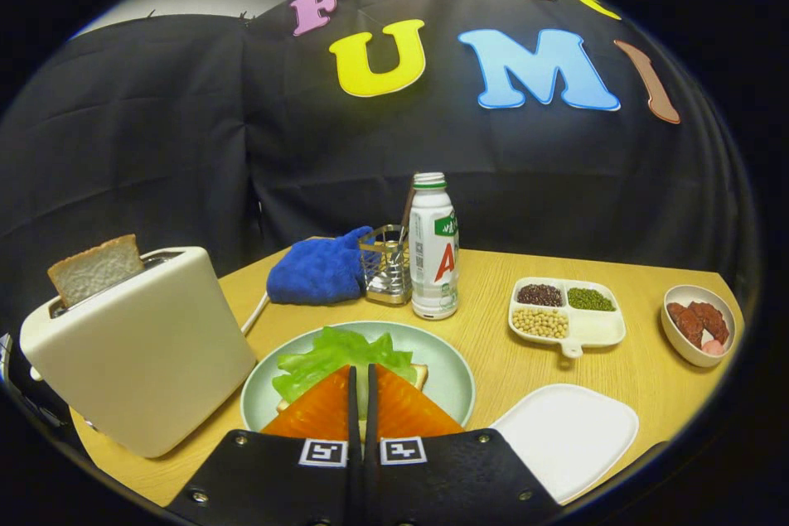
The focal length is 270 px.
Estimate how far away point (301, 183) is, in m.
0.865
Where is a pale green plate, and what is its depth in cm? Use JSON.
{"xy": [451, 381], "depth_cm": 21.1}
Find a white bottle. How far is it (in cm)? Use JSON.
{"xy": [433, 218], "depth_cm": 29.1}
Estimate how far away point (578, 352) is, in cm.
19.6
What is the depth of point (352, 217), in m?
0.813
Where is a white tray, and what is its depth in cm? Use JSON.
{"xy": [591, 319], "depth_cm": 24.0}
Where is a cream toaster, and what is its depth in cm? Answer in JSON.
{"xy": [152, 379], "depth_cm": 15.1}
